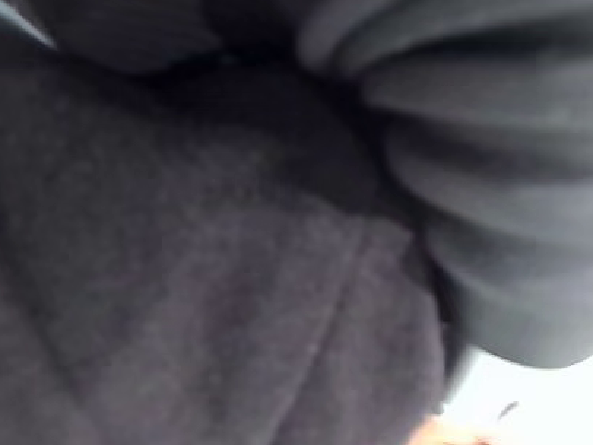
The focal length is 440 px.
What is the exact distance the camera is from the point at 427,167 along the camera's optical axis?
0.077 meters

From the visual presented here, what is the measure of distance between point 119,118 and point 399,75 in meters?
0.044

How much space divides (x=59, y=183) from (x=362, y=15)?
5.1 centimetres

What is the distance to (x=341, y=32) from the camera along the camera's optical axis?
2.82 inches

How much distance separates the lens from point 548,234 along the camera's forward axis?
75 millimetres

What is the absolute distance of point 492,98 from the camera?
64 mm

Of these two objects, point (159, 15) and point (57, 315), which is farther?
point (159, 15)

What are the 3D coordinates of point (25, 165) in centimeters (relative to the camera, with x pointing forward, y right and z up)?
(6.4, -4.0, 0.8)

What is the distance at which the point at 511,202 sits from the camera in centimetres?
7.1

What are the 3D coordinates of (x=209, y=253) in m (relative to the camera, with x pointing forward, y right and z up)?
(0.068, -0.014, -0.005)

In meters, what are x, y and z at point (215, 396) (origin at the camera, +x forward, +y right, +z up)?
(0.064, -0.012, -0.026)

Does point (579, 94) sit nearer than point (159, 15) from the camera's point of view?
Yes

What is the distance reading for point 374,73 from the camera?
74 millimetres

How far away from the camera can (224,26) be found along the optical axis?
0.086 metres

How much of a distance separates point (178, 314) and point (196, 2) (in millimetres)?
57

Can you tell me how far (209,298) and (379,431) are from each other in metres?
0.035

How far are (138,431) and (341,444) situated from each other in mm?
31

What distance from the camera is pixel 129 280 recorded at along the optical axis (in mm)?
63

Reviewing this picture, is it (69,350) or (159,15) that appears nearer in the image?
(69,350)

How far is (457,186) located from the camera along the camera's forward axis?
0.074 meters

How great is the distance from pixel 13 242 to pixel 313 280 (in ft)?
0.148
